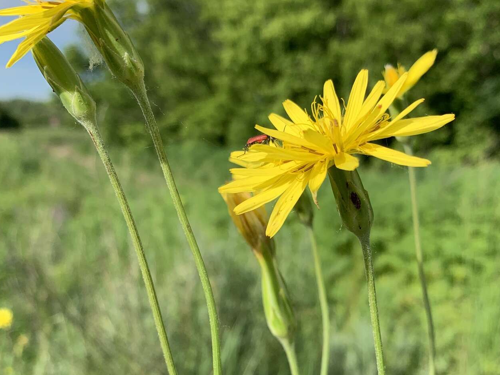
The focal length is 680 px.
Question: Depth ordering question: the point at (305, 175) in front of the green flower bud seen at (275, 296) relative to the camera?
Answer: yes

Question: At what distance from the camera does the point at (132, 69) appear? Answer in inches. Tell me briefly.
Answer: The range from the camera to the point at (132, 69) is 5.1 in.

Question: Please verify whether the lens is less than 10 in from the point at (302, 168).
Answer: yes

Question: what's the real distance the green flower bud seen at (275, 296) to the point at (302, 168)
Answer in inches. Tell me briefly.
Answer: Straight-line distance, the green flower bud seen at (275, 296) to the point at (302, 168): 1.9 in.

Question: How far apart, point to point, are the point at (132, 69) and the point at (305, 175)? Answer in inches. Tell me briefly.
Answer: The distance separating the point at (132, 69) and the point at (305, 175) is roughly 1.5 in.

